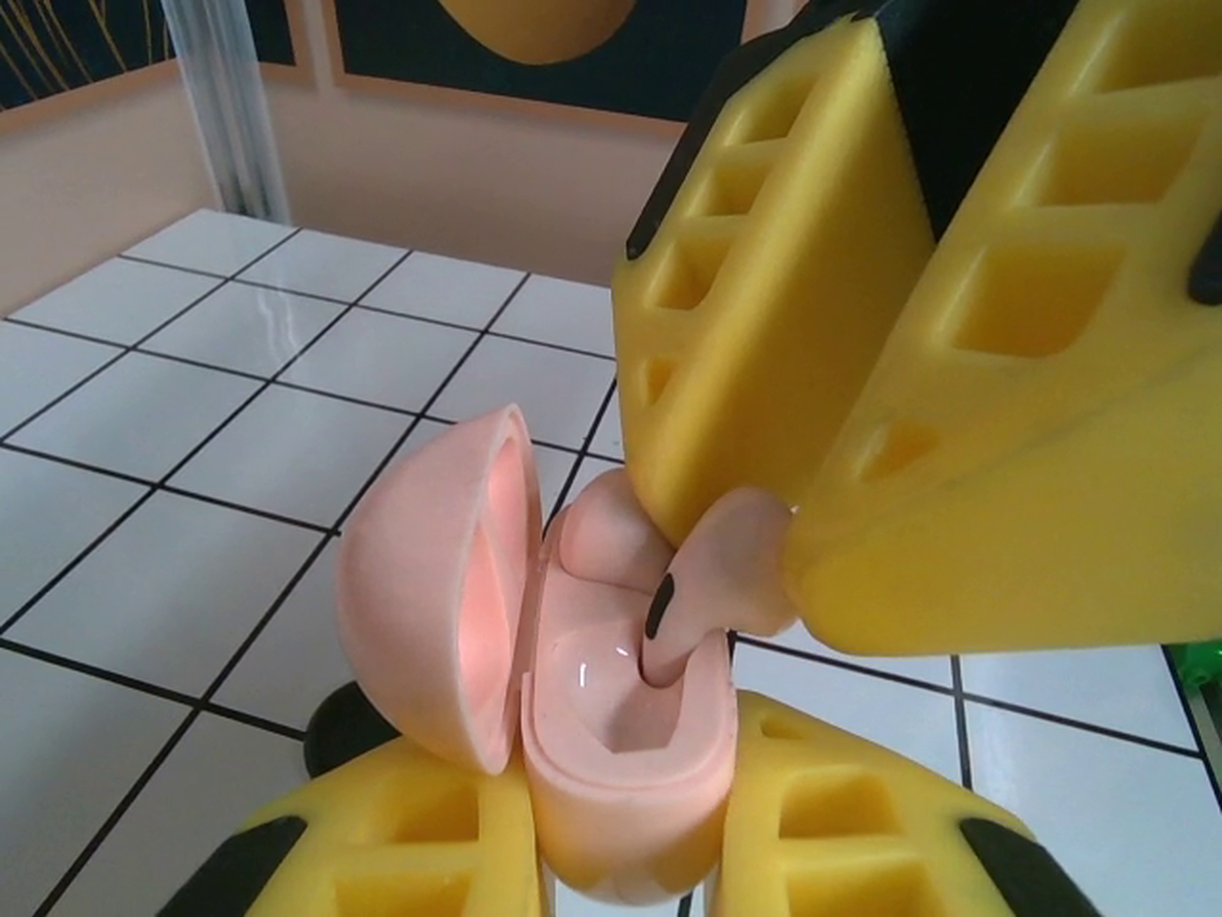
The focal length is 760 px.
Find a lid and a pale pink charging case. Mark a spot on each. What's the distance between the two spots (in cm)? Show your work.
Lid: pixel (440, 549), depth ≈ 7.1 cm
Pale pink charging case: pixel (472, 635), depth ≈ 7.4 cm
Gap in the image plane ≈ 0.9 cm
Depth gap = 7.4 − 7.1 = 0.3 cm
Straight-line distance = √(gap in the image plane² + depth gap²) = √(0.9² + 0.3²) = 0.9 cm
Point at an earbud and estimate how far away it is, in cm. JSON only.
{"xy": [722, 583], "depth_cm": 7.5}
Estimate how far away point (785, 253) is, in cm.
8.3
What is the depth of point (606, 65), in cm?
54.7
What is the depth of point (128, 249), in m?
0.577
